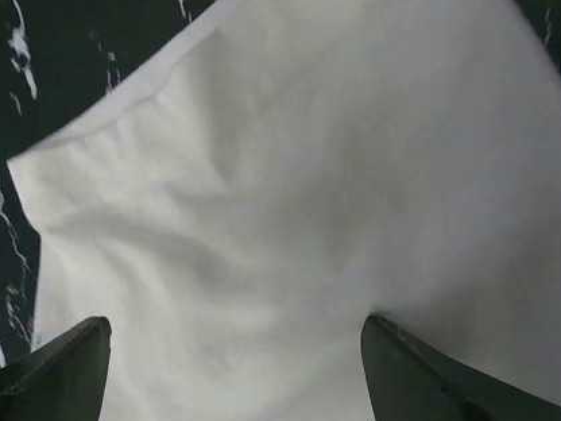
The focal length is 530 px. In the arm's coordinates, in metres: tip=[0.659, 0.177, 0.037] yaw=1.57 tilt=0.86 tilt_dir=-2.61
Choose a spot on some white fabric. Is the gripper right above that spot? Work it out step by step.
White fabric: pixel (368, 145)
Where the gripper would land: (269, 314)
Error right in the picture: about 0.030 m
Error up in the picture: about 0.051 m
Picture right, in the arm's axes = (cos(yaw), sin(yaw)) = (cos(1.57), sin(1.57)) = (0.001, 1.000)
Picture up, in the arm's axes = (-sin(yaw), cos(yaw)) = (-1.000, 0.001)
Move = error right * picture right + error up * picture up = 0.030 * (0.001, 1.000) + 0.051 * (-1.000, 0.001) = (-0.051, 0.030) m
New position = tip + move = (0.659, 0.177) + (-0.051, 0.030) = (0.608, 0.207) m
Length of the move = sqrt((-0.051)^2 + 0.030^2) = 0.059 m
Lined up (within 0.02 m)? 0.059 >= 0.02, so no
